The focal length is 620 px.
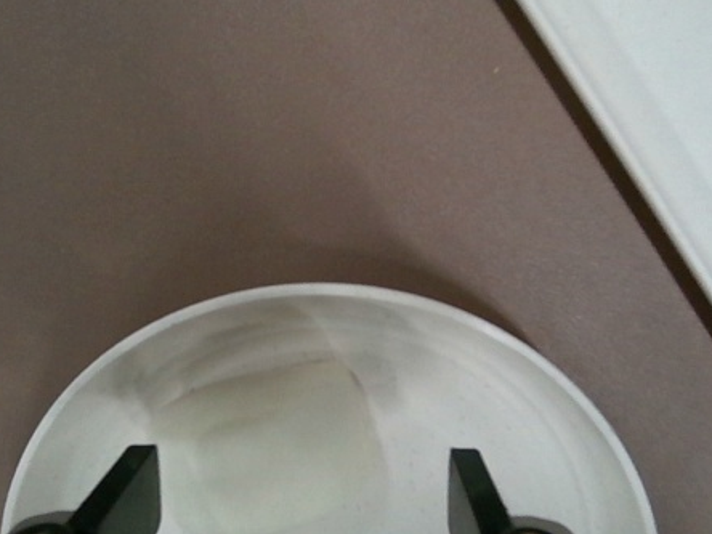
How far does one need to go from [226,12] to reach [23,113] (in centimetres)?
6.8

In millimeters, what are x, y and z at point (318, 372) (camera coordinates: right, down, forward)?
(-12, 33, 192)

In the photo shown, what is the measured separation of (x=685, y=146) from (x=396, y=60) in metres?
0.08

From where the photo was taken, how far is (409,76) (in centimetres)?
17.5

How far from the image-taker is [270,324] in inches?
7.32

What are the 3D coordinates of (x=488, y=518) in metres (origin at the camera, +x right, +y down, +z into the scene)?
(0.026, 0.049, 0.123)

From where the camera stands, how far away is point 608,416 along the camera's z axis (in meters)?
0.20

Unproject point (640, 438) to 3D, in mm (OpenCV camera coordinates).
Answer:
(89, 54, 196)

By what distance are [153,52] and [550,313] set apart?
5.49 inches

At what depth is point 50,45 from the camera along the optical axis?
0.575ft

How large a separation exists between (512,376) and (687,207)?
0.07 meters

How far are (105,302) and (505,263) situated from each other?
123 millimetres

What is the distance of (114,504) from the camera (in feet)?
0.42

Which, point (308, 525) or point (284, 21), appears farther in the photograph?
point (308, 525)

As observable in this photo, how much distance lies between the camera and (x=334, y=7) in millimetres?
171

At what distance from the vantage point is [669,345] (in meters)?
0.19

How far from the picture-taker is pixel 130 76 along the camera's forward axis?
17.6 cm

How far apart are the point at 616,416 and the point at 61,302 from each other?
17.7 centimetres

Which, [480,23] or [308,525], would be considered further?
[308,525]

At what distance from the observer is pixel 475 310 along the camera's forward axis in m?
0.19
